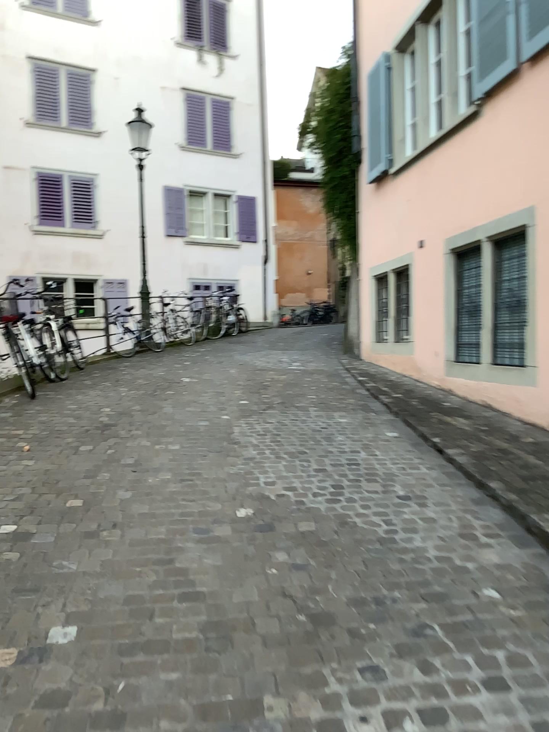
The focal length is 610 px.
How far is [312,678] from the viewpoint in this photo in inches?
74.6

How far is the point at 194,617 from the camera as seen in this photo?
220cm

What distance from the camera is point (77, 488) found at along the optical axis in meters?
3.42

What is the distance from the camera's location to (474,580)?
8.17 feet

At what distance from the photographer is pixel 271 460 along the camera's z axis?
4.00 m

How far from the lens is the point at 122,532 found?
113 inches

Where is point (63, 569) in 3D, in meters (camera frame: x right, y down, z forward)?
(-0.87, 0.88, 2.53)

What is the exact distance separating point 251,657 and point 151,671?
32cm

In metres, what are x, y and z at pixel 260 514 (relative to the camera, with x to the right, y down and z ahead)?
(-0.07, 0.80, 3.12)

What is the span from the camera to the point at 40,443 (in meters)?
4.28

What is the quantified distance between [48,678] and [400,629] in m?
1.17

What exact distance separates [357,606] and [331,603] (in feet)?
0.32

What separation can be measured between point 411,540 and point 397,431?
1963mm

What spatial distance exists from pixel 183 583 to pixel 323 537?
0.74 m

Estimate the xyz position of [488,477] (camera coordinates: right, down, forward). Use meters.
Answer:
(1.27, 0.70, 3.58)

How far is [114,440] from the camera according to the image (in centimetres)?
435

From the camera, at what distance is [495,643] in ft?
6.80
